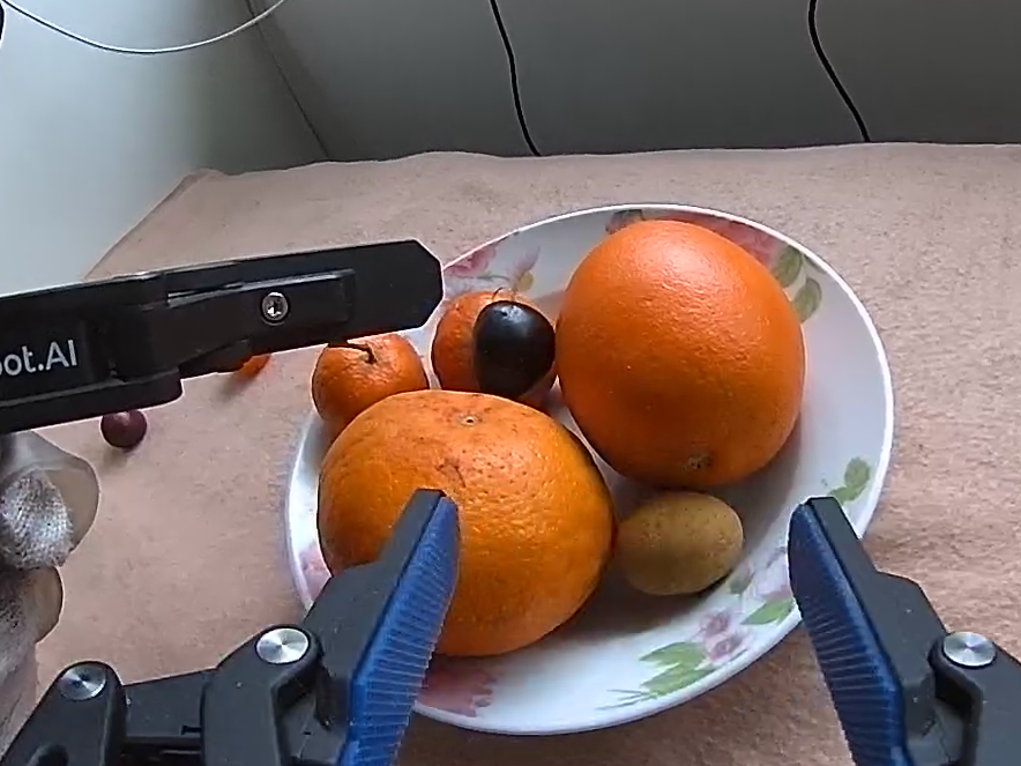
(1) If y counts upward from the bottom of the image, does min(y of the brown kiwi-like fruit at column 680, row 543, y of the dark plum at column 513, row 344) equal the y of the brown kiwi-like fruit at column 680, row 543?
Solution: Yes.
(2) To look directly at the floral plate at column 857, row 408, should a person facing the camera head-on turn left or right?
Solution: Left.
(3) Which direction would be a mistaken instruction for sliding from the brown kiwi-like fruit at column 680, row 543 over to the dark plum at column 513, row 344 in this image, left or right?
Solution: Right.
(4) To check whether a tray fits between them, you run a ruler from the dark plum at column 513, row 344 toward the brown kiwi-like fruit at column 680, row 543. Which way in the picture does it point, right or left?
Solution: Right.
